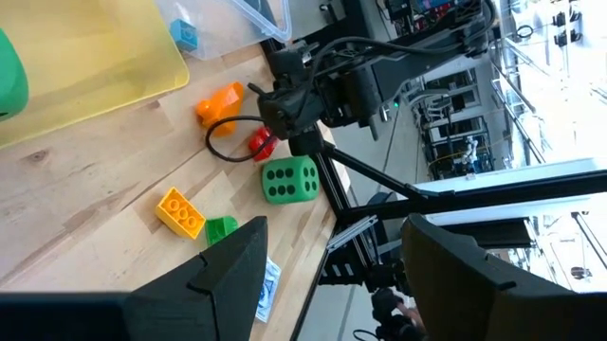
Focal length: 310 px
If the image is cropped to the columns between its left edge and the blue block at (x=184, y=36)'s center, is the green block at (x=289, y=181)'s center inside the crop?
no

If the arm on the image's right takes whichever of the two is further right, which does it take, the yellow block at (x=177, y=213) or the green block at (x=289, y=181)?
the green block

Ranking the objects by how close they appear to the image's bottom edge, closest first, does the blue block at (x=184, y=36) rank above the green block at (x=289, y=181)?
no

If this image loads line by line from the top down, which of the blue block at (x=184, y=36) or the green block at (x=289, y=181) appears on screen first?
the blue block

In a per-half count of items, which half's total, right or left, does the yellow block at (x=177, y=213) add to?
left

